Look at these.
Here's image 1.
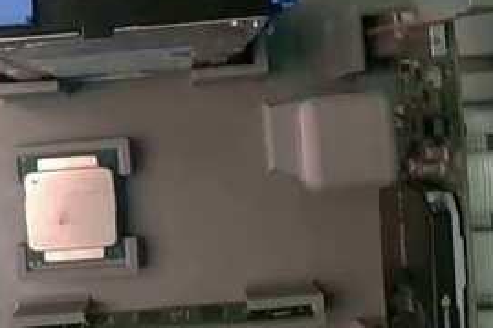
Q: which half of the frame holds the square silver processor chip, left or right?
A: Left.
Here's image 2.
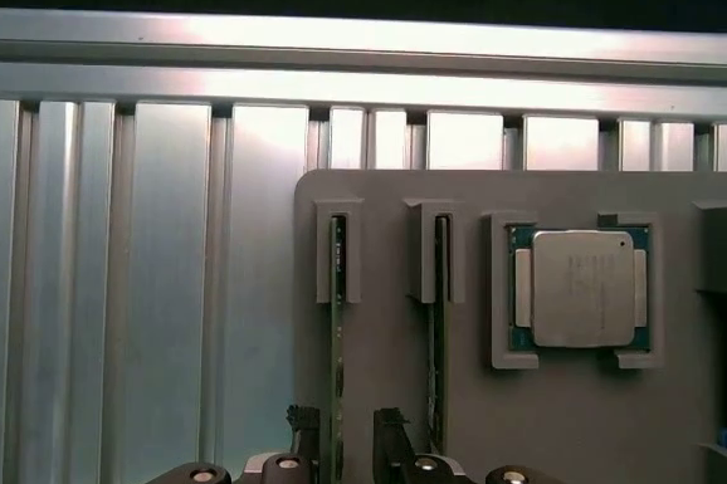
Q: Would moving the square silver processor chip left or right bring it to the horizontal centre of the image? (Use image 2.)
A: Left.
